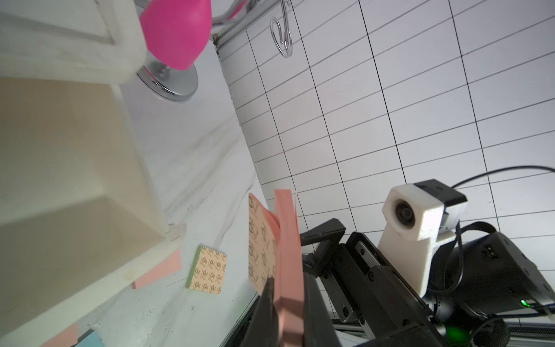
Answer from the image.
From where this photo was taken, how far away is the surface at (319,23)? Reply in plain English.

The depth of the surface at (319,23) is 52.8 cm.

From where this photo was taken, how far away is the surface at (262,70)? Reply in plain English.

The depth of the surface at (262,70) is 62.1 cm.

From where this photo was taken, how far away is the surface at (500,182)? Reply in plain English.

The depth of the surface at (500,182) is 45.7 cm.

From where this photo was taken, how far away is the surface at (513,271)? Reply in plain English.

The depth of the surface at (513,271) is 14.9 cm.

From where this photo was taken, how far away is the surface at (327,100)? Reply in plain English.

The depth of the surface at (327,100) is 56.2 cm.

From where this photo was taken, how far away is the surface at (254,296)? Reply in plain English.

The depth of the surface at (254,296) is 52.2 cm.

